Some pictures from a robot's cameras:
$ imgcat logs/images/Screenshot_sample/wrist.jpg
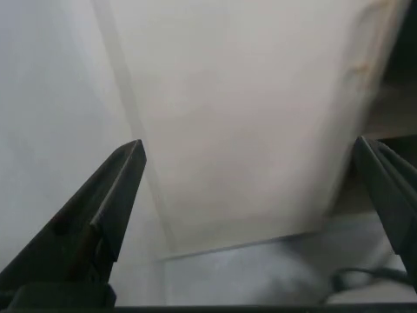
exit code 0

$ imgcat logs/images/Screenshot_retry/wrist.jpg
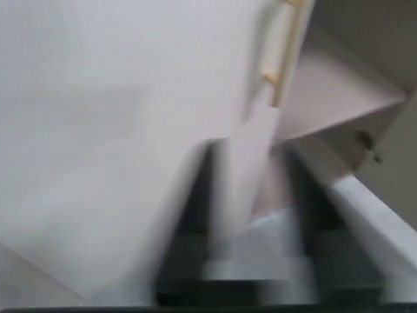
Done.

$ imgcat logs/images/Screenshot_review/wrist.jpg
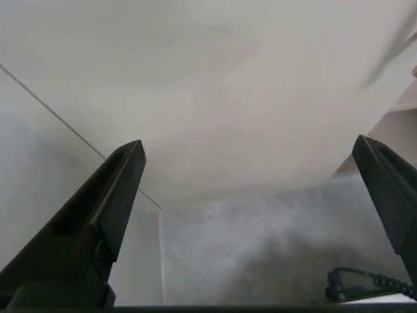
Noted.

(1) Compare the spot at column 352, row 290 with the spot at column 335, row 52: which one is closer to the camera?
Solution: the spot at column 335, row 52
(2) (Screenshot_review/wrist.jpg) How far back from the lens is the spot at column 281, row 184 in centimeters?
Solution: 57.7 centimeters
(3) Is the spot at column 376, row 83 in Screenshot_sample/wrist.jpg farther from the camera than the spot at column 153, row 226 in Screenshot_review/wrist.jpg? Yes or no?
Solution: no
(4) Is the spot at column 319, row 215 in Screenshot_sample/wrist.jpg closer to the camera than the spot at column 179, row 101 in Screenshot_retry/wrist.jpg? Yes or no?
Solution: no
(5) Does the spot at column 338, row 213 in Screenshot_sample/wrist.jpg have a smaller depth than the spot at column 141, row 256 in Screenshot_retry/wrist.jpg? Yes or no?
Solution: no
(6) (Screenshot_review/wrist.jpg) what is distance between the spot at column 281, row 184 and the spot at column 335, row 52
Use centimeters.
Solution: 37.4 centimeters
